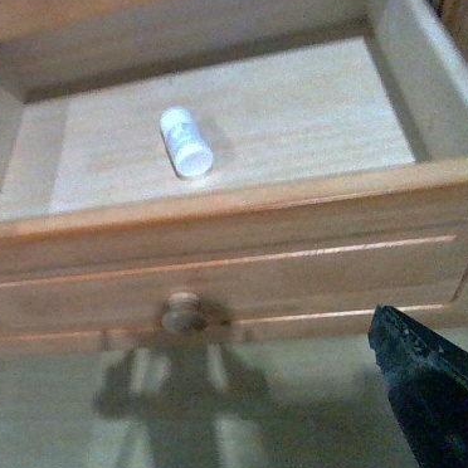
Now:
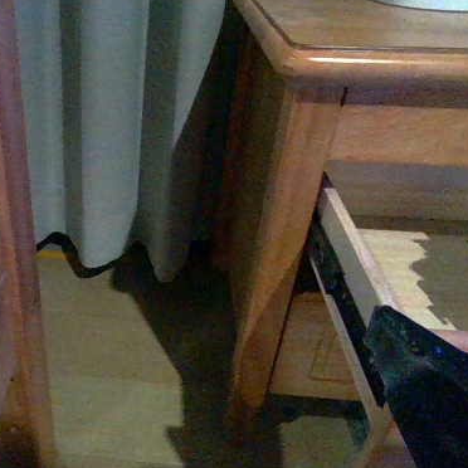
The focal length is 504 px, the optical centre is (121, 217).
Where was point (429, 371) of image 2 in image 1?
on the gripper
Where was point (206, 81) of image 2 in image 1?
out of view
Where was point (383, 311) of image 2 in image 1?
on the gripper
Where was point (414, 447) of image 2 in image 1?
on the gripper
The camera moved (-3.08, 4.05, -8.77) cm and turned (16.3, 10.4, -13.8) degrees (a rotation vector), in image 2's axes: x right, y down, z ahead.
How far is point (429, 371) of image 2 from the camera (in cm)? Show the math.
In image 1: it moves with the camera, so can't triangulate
Depth by eye ~ 8.3 cm
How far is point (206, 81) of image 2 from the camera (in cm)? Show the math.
In image 1: out of view, so can't triangulate
Depth by eye ~ 71.6 cm
